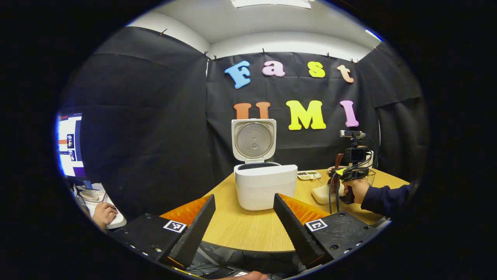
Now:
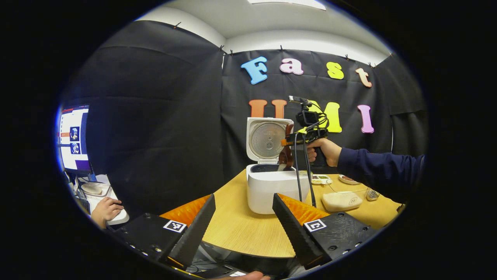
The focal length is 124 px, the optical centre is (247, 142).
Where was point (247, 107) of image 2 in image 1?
[232, 111]
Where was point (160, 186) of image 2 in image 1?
[153, 193]
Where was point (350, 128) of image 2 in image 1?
[333, 123]
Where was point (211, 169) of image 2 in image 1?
[201, 173]
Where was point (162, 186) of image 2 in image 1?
[155, 192]
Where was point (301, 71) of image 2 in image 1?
[283, 73]
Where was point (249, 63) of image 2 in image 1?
[232, 68]
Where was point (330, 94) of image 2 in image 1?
[312, 93]
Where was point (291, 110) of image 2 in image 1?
[275, 111]
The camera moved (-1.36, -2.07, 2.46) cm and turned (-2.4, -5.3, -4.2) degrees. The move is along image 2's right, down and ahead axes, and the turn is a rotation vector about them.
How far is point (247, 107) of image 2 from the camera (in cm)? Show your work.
Same point in image 1: (232, 111)
Lens distortion: too large to triangulate
Estimated depth ≈ 100.0 cm
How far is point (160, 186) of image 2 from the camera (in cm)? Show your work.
Same point in image 1: (153, 193)
Lens distortion: too large to triangulate
Estimated depth ≈ 58.9 cm
